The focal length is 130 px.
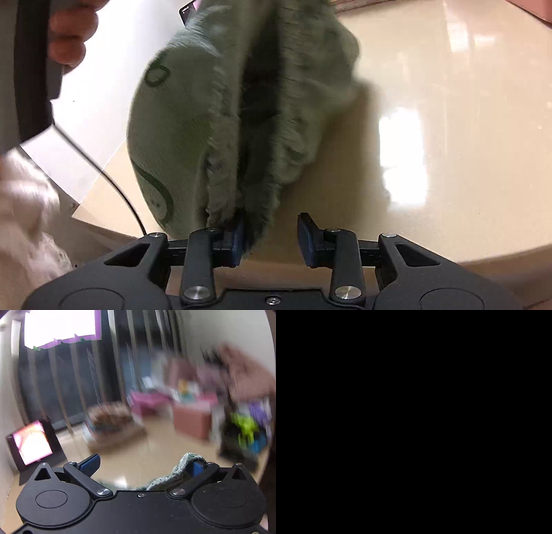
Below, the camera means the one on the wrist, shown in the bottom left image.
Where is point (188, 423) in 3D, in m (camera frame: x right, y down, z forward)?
(0.187, 0.000, 0.504)

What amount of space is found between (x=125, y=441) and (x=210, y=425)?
351 mm

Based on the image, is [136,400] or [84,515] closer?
[84,515]

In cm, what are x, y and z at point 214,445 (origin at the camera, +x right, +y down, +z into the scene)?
(27.9, 8.6, 43.7)

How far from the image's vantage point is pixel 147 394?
28.74 inches

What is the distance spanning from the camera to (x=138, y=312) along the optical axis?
0.695 metres

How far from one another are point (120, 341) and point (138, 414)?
506mm

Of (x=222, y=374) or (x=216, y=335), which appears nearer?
(x=222, y=374)

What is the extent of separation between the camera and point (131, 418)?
0.568m

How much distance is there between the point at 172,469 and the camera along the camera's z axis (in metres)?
0.376

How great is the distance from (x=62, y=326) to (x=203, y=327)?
1067mm

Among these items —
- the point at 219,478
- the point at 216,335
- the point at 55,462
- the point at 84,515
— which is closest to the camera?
the point at 84,515

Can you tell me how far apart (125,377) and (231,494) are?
34.63 inches

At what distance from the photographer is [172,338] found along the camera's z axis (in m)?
0.886

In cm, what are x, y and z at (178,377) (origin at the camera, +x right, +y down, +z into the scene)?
(19.7, -24.5, 64.4)

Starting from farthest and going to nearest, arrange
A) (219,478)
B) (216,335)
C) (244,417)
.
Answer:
(216,335) > (244,417) > (219,478)

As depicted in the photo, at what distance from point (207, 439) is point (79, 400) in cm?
69.7

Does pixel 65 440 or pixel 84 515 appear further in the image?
pixel 65 440

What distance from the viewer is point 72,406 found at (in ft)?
2.249

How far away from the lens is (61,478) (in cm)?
7.8

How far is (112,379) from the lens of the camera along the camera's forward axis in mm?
781

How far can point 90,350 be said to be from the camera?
64.5 cm

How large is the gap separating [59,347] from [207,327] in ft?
3.634
